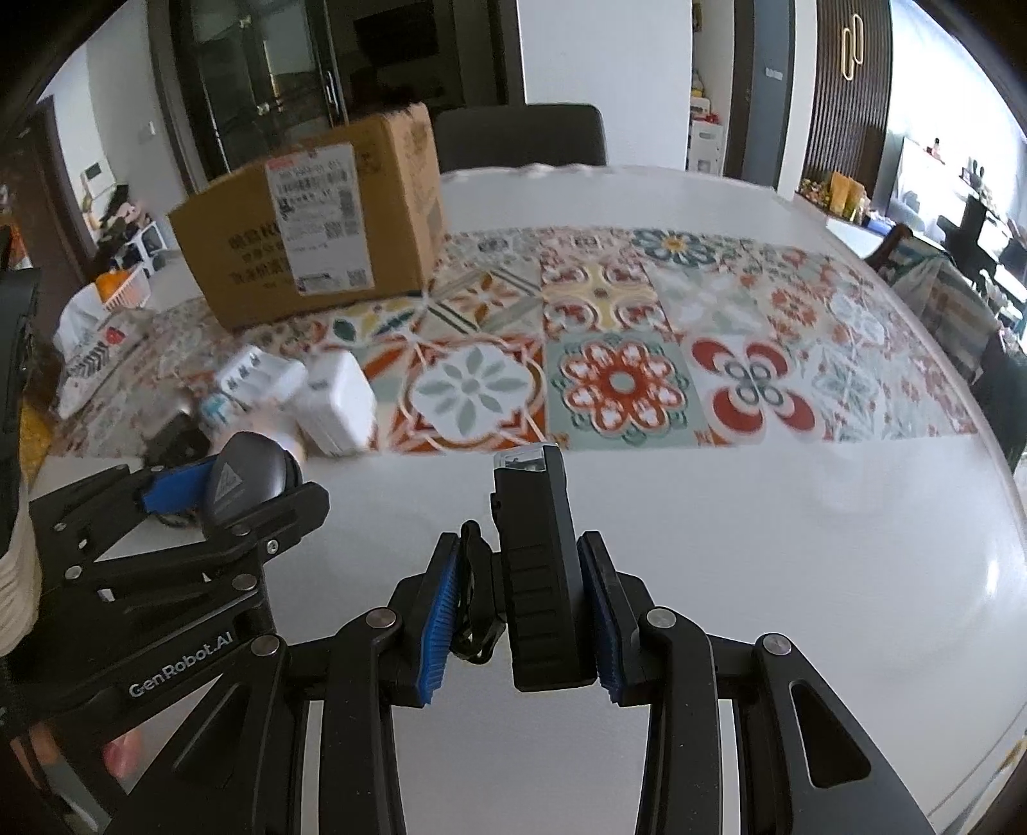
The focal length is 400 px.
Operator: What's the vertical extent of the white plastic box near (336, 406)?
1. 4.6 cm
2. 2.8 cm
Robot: 1.
